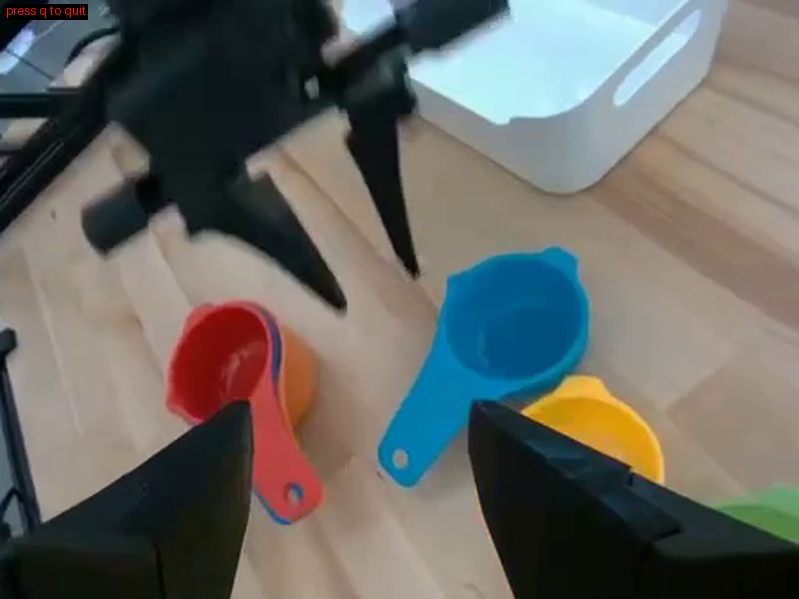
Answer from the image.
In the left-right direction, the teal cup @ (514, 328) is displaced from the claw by 3.9 inches to the right.
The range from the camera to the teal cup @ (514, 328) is 12.5 inches.
